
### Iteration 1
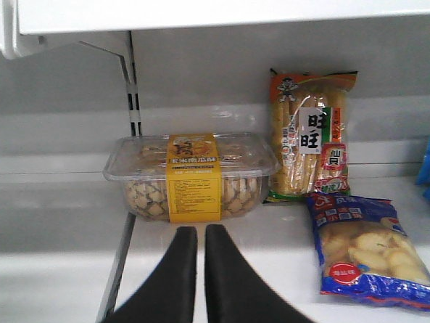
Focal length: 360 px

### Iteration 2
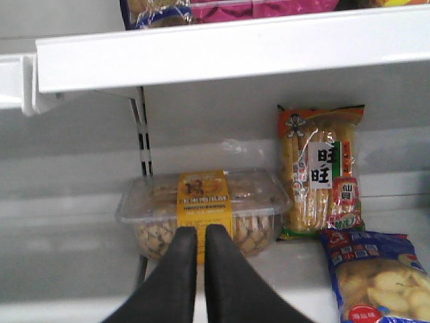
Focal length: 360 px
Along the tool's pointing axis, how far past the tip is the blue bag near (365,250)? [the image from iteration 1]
About 0.232 m
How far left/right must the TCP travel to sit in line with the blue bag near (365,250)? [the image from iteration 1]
Right by 0.185 m
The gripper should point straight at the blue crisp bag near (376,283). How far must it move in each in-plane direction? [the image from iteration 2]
Right by 0.196 m; down by 0.193 m
